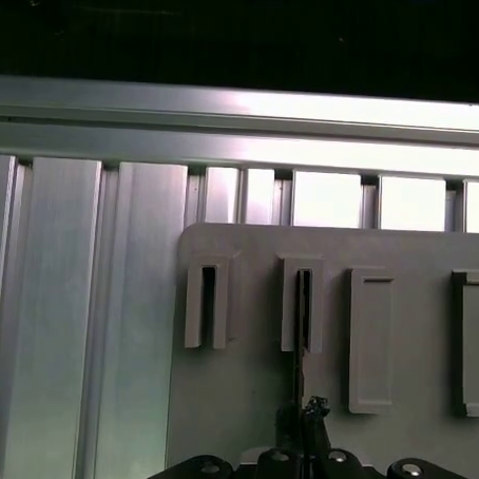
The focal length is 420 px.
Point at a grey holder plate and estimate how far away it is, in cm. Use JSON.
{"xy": [438, 366], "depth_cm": 18.0}
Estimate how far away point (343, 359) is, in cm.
18.0
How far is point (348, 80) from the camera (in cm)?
93.3
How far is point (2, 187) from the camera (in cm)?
18.7
